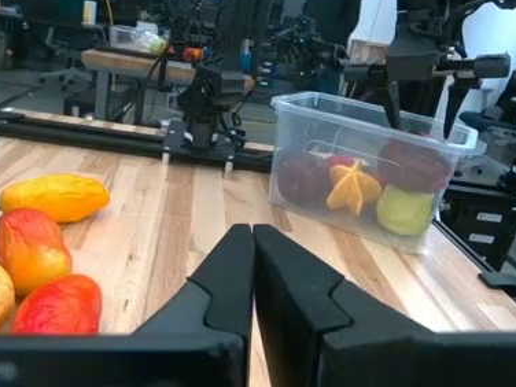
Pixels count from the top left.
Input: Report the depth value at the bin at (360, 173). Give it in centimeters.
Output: 56.3 cm.
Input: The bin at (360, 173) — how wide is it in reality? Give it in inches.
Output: roughly 8.5 in
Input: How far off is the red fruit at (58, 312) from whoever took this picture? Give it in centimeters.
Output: About 28.6 cm from the camera.
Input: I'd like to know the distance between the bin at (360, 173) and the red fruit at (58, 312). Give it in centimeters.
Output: Straight line: 40.7 cm.
